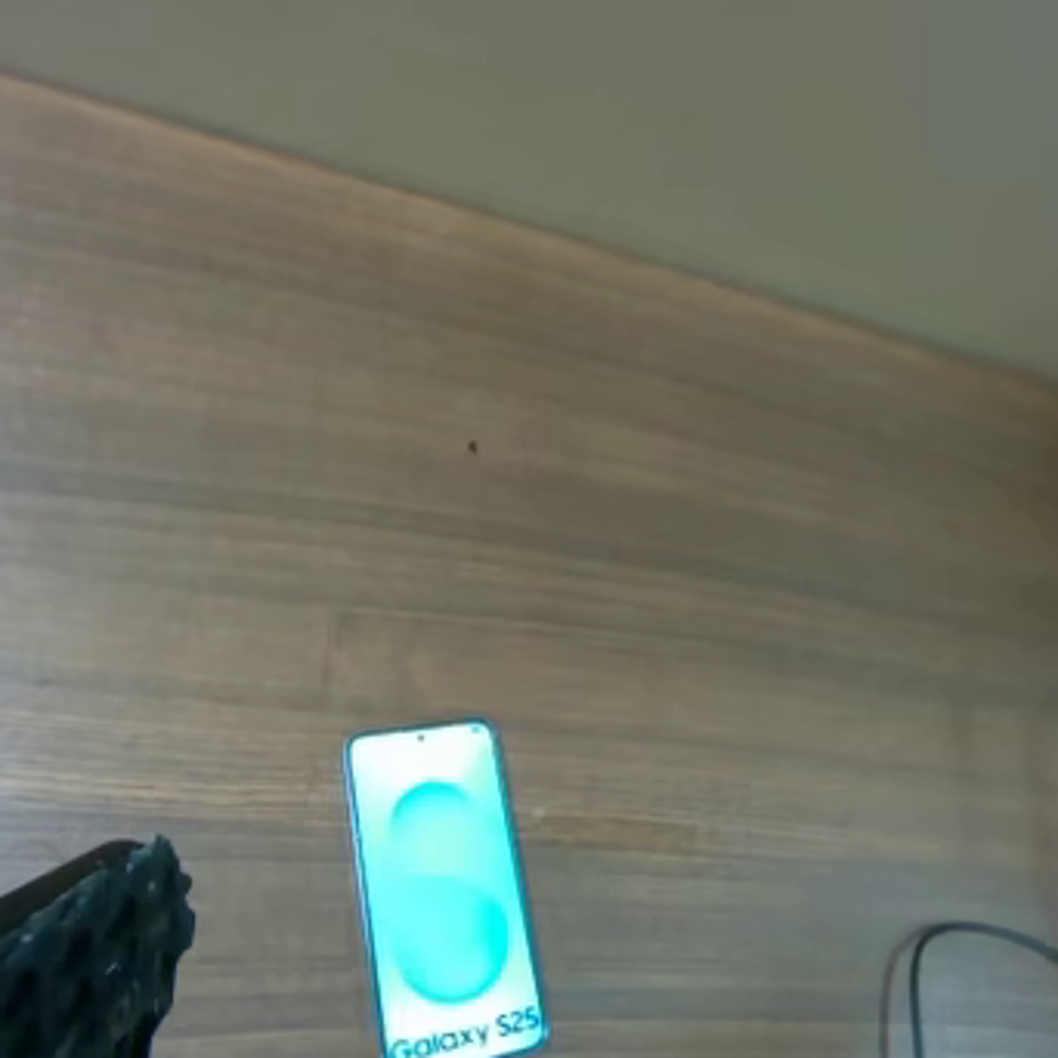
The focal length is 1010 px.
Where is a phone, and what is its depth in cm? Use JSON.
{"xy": [453, 960], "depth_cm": 42.8}
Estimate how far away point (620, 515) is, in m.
0.576
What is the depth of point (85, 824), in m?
0.399
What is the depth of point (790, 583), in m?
0.606
